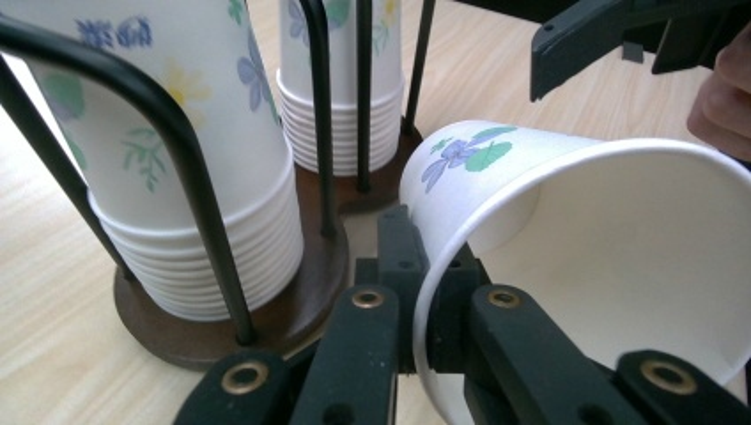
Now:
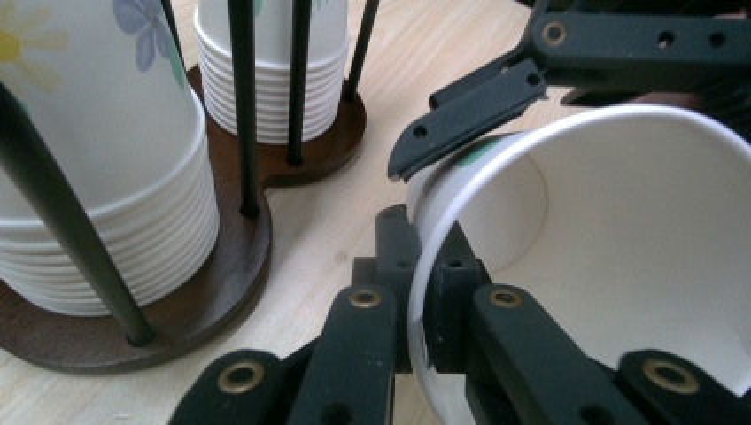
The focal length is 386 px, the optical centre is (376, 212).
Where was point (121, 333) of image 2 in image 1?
[231, 335]
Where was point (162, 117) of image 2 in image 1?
[265, 147]
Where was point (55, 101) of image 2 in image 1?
[200, 136]
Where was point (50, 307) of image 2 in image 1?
[178, 313]
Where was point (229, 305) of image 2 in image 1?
[316, 311]
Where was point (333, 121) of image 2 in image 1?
[395, 152]
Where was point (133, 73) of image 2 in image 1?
[247, 113]
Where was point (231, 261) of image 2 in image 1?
[315, 274]
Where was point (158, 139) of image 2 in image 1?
[262, 164]
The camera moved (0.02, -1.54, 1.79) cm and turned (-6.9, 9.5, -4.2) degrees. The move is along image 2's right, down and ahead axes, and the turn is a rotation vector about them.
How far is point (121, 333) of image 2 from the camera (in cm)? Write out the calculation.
In image 1: (231, 335)
Lens distortion: small
With the camera's turn undone = (231, 335) rotated by (6.9, -9.5, 4.2) degrees = (151, 279)
Shift in y = 279 - 333 = -54 px
Pixels from centre = 279 - 212 = 67 px
Depth = (focal length * move down - pixels from centre * move ahead) / shift = (386 * (-1.54) - 67 * 1.79) / (-54) = (-594.44 - 119.93) / (-54) = -714.37 / (-54) = 13.2 cm
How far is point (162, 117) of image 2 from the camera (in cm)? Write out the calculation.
In image 1: (265, 147)
Lens distortion: small
With the camera's turn undone = (265, 147) rotated by (6.9, -9.5, 4.2) degrees = (194, 81)
Shift in y = 81 - 117 = -36 px
Pixels from centre = 81 - 212 = -131 px
Depth = (focal length * move down - pixels from centre * move ahead) / shift = (386 * (-1.54) - (-131) * 1.79) / (-36) = (-594.44 - (-234.49)) / (-36) = -359.95 / (-36) = 10.0 cm
